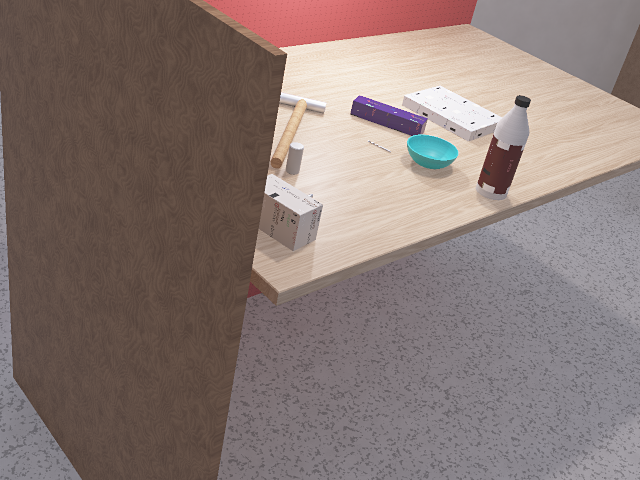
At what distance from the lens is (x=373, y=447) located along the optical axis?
7.379 feet

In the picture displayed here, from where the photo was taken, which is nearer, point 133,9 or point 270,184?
point 133,9

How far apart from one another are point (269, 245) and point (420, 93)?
2.666ft

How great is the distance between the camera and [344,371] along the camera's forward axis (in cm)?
248.6

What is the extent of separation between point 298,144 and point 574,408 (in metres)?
1.462

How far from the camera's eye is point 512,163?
5.370 feet

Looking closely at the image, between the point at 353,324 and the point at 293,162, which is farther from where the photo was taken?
the point at 353,324

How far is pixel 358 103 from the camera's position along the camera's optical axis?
188.6cm

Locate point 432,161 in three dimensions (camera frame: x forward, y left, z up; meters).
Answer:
(1.703, -0.241, 0.168)

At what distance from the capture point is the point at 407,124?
1861 mm

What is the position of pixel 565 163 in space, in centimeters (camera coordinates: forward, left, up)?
(189.9, -58.5, 18.2)

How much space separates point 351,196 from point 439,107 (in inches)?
20.08

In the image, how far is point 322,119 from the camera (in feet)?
6.094

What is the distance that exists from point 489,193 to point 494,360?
3.701ft

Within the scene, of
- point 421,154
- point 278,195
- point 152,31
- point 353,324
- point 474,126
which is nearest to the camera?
point 152,31

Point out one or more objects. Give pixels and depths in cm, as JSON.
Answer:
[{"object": "bottle", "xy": [505, 152], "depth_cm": 162.2}, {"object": "bowl", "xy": [431, 150], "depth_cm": 179.6}]

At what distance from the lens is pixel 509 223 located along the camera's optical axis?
11.303ft

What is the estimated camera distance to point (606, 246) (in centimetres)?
343.2
